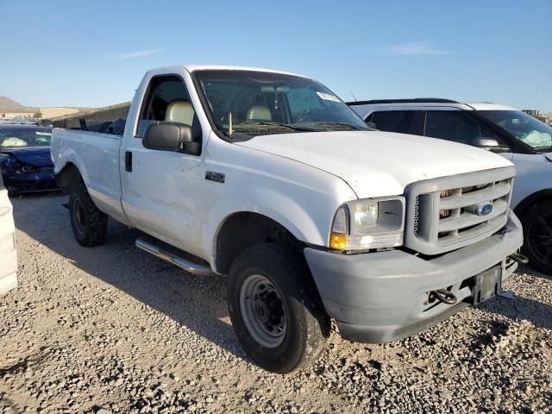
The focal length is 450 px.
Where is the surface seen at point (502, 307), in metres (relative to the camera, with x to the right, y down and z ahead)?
(1.98, 0.88, 3.94)

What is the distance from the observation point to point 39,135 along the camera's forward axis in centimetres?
1062

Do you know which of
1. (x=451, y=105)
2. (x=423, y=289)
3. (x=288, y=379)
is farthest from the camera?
(x=451, y=105)

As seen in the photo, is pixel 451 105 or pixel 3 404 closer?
pixel 3 404

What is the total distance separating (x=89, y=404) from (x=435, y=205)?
2.28m

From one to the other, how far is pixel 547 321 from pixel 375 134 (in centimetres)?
209

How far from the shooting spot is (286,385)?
112 inches

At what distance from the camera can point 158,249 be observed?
160 inches

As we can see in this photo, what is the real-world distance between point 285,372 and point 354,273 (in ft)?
3.11

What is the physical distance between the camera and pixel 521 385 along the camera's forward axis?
2828 mm

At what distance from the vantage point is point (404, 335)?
255 cm

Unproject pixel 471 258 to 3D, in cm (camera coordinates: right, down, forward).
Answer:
(116, 30, 266)

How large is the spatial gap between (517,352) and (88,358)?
9.90ft

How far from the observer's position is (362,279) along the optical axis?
2.32 metres

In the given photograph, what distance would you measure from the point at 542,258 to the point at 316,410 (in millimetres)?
3404

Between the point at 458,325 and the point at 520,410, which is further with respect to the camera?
the point at 458,325

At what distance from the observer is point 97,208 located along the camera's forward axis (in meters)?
5.39

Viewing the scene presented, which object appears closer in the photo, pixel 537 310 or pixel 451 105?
pixel 537 310

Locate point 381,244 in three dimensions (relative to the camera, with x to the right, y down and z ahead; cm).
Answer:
(58, 21, 247)

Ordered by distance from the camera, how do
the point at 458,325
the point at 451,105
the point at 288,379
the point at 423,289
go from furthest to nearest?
the point at 451,105
the point at 458,325
the point at 288,379
the point at 423,289

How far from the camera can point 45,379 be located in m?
2.85

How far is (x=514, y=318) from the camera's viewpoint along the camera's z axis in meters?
3.72

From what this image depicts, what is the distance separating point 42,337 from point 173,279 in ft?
4.74
